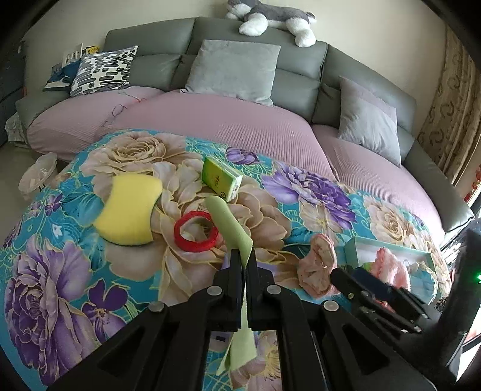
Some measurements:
### Check whether the width of the green tissue pack is under 1 inch. Reply YES or NO.
NO

### Next, the distance between the pink sofa seat located at column 274, row 132 and the green tissue pack located at column 224, row 180.
Looks like 12.9 inches.

### Is it the pink sofa seat located at column 274, row 132 or the green tissue pack that's farther from the camera?
Farther: the pink sofa seat

### How far does the camera sit from the yellow sponge?
Somewhere near 7.1 inches.

